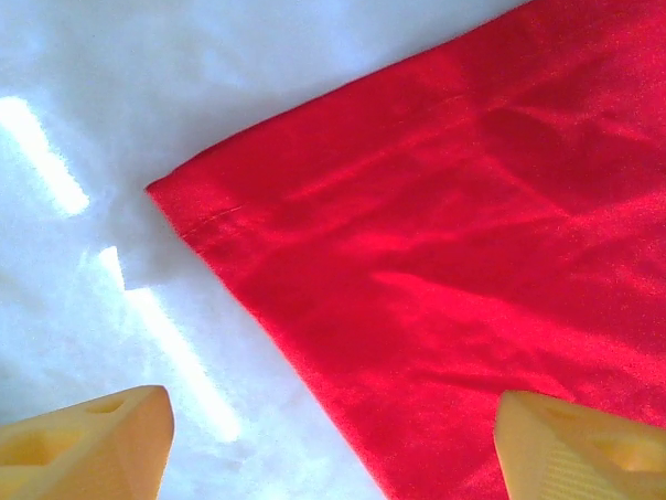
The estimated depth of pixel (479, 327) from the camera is 15.3 centimeters.
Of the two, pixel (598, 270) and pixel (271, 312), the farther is pixel (598, 270).
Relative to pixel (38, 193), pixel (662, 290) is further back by 5.9 centimeters.
